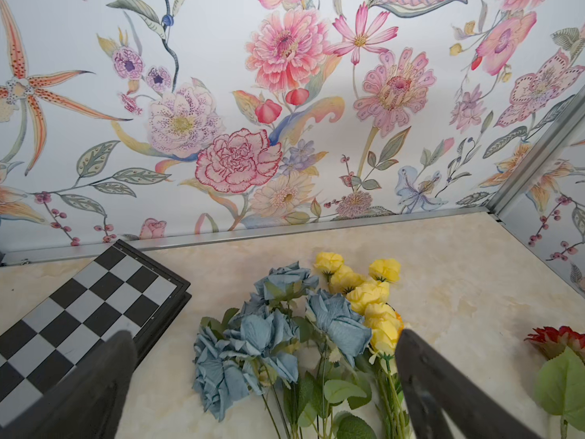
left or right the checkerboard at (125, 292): left
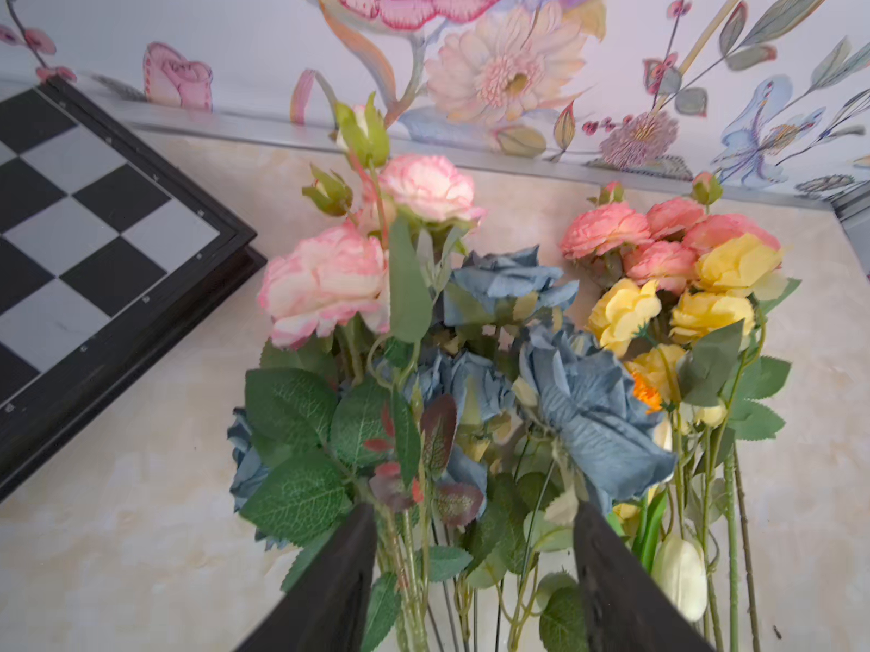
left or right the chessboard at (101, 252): left
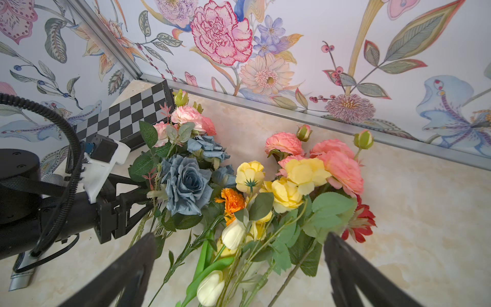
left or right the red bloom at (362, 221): right
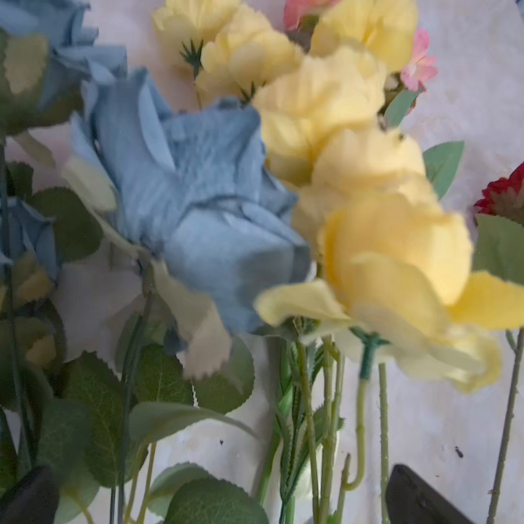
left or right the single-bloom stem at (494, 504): right
